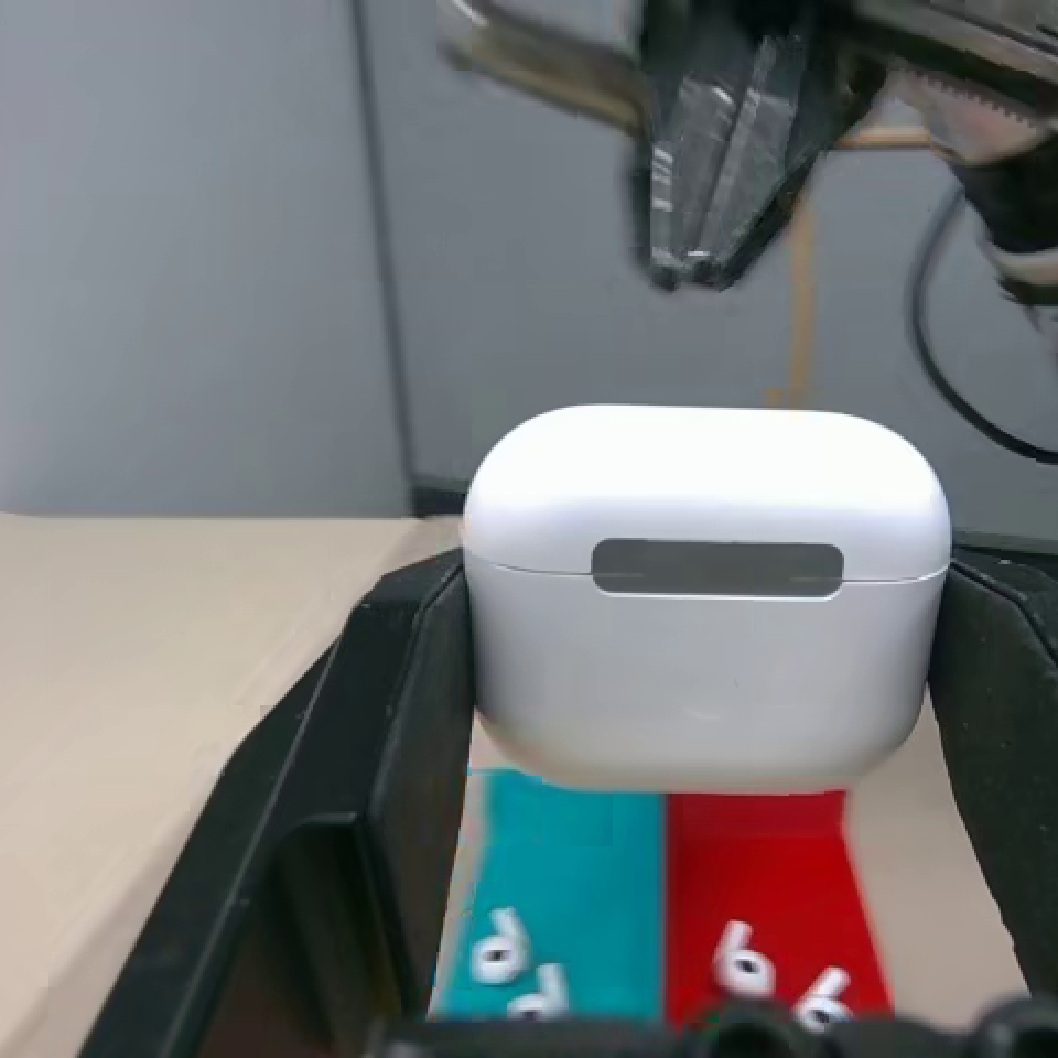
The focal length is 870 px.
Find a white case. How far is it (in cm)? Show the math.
Location: (708, 583)
Edges: (471, 593), (936, 607)
Size in pixels = √((936 − 471)² + (607 − 593)²) = 465 px
Physical size ≈ 4.8 cm
Depth = focal length × physical size ÷ size in pixels = 870 × 4.8 ÷ 465 = 9.0 cm
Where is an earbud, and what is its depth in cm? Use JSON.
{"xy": [503, 957], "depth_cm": 30.0}
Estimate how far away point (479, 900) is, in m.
0.33
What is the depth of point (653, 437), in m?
0.09
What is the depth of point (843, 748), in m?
0.09
